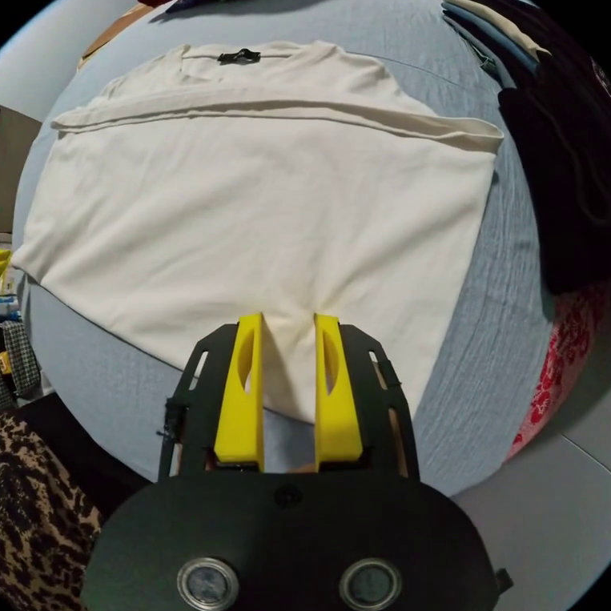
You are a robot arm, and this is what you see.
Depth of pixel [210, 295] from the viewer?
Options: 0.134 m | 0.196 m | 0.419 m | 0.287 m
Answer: 0.196 m
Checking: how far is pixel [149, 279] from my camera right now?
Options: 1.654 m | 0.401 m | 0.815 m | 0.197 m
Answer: 0.197 m
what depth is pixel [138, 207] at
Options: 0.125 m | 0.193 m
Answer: 0.193 m
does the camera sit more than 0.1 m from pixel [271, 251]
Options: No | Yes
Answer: Yes
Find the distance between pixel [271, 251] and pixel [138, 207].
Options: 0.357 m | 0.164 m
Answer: 0.164 m
